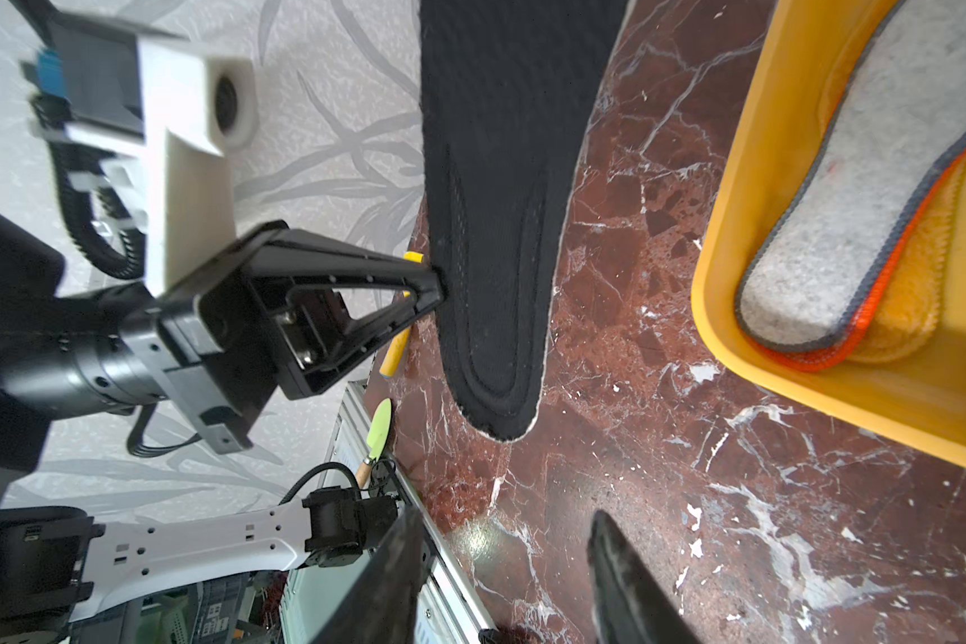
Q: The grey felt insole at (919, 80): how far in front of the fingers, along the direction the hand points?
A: 18.1 centimeters
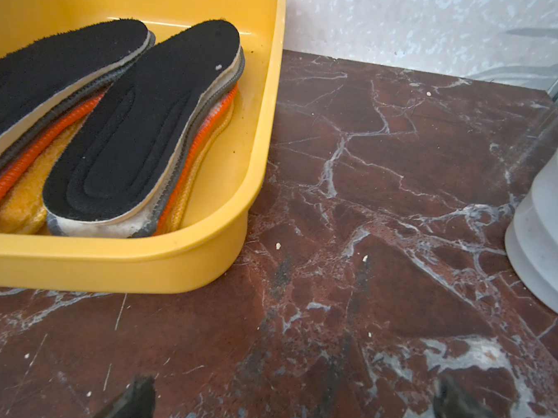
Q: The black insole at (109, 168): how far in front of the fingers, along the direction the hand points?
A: 10.4 centimeters
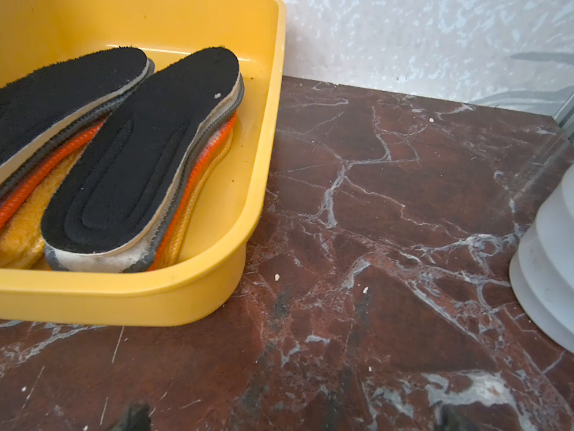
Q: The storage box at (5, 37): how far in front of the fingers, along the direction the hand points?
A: 23.1 centimeters
